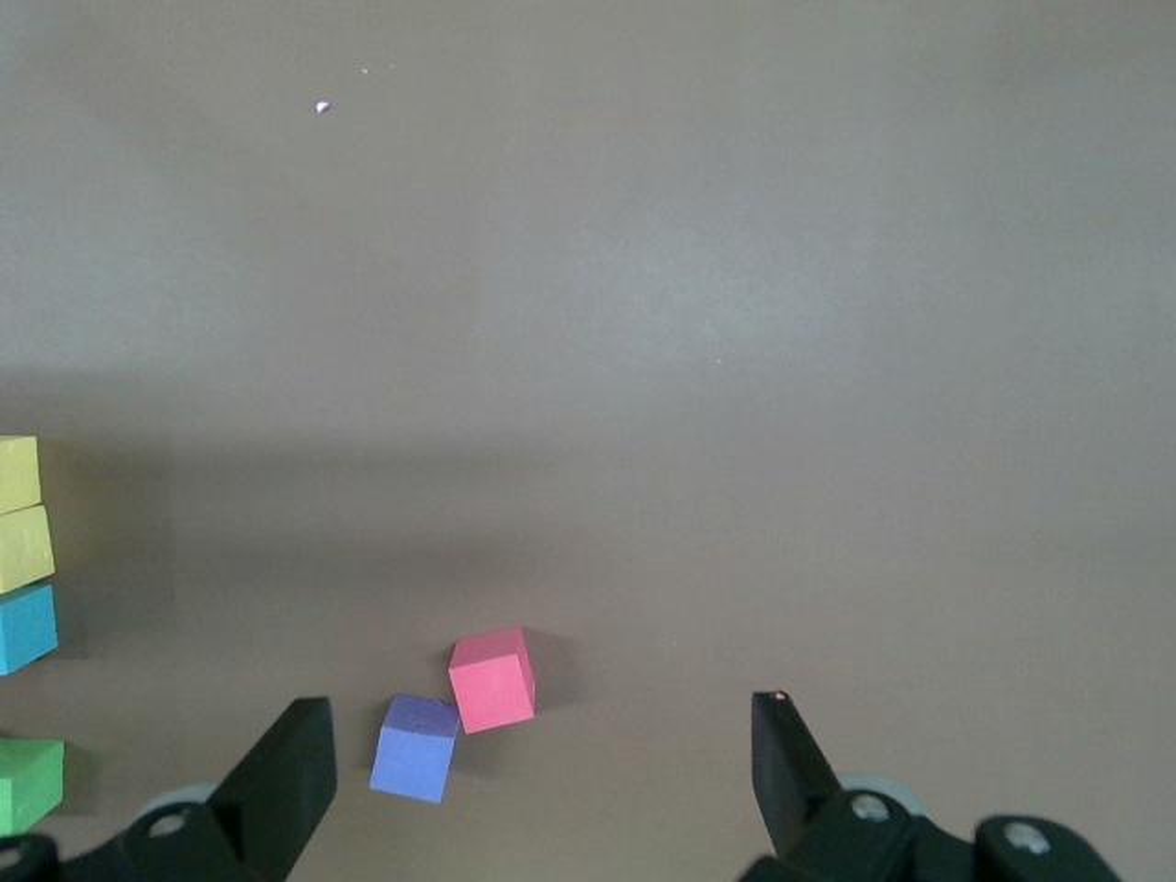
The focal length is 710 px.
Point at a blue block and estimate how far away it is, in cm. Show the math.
Position in the image: (418, 734)
Edges: (379, 739), (450, 755)
Span in pixels = sqrt((450 - 379)^2 + (755 - 739)^2) = 73 px
Physical span ≈ 6.2 cm
Distance from the camera = focal length * physical span / span in pixels = 710 * 6.2 / 73 = 60.3 cm
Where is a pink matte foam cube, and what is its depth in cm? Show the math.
Position in the image: (491, 678)
Edges: (482, 636), (503, 724)
Span in pixels = sqrt((503 - 482)^2 + (724 - 636)^2) = 90 px
Physical span ≈ 7.6 cm
Distance from the camera = focal length * physical span / span in pixels = 710 * 7.6 / 90 = 60.0 cm
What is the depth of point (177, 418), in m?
0.615
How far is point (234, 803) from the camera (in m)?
0.113
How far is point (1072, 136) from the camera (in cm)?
59.8
